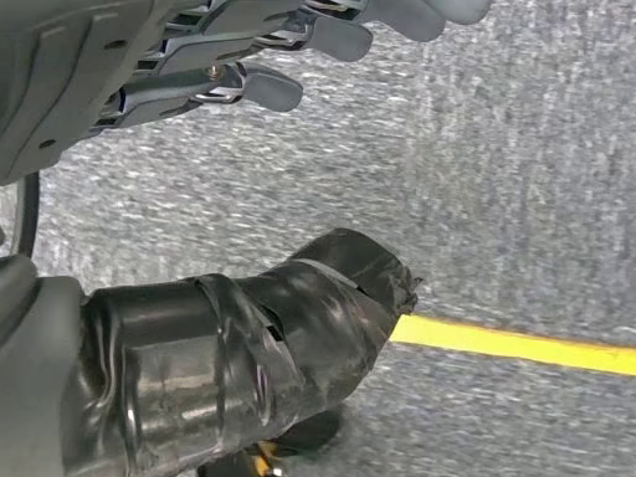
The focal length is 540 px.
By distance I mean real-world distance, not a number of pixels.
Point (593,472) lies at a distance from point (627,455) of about 42mm.
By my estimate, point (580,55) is 502mm from the camera.
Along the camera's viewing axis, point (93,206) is 536mm out.
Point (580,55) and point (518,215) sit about 168mm from each other.
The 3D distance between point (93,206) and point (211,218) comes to 113mm.
